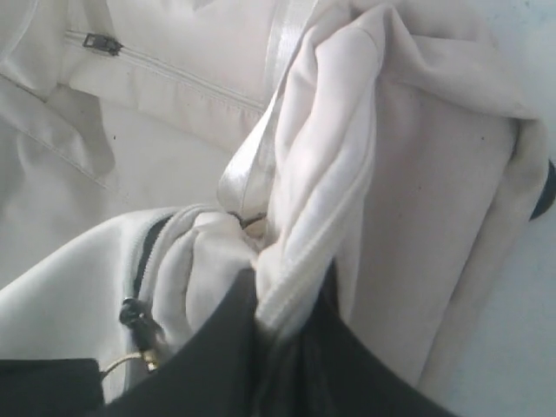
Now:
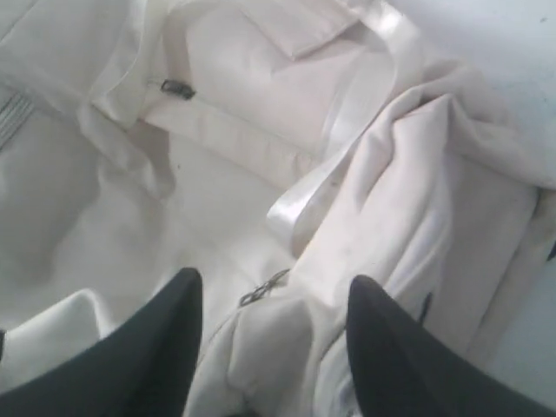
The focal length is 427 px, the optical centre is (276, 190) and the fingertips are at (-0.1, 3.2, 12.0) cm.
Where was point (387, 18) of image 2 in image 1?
out of view
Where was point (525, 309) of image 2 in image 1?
[505, 279]
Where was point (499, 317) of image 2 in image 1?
[474, 291]
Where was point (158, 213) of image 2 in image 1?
[95, 193]
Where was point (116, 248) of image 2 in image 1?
[49, 238]
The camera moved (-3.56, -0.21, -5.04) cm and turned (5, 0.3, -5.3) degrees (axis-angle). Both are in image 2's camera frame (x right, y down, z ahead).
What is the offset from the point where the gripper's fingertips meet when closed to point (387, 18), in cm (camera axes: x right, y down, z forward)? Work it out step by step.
In image 1: out of view, so can't triangulate
Depth ≈ 25.7 cm
Right of the camera ≈ 6.6 cm
Down from the camera ≈ -10.2 cm
Offset = (right, down, depth) - fingertips = (6.6, -10.2, 25.7) - (-0.1, 3.2, 12.0) = (6.7, -13.4, 13.7) cm
Would the fingertips close on that exact spot? no
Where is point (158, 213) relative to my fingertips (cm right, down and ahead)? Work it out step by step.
In image 1: (95, 193)
Lens distortion: small
With the camera's turn undone = (95, 193) rotated by (-5, -0.3, 5.3) degrees = (91, 213)
Parallax in x = 91 - 158 = -67 px
Pixels from centre = 91 - 276 = -185 px
Depth = (focal length * move right - pixels from centre * move ahead) / parallax = (427 * (-3.56) - (-185) * (-5.04)) / (-67) = (-1520.12 - 932.4) / (-67) = -2452.52 / (-67) = 36.6 cm
Right of the camera = (x - centre x) * depth / focal length = (158 - 276) * 36.6 / 427 = -10.1 cm
Down from the camera = (y - centre y) * depth / focal length = (213 - 190) * 36.6 / 427 = 2.0 cm
Offset = (right, down, depth) - fingertips = (-10.1, 2.0, 36.6) - (-0.1, 3.2, 12.0) = (-10.0, -1.2, 24.6) cm
Would the fingertips close on that exact spot? no
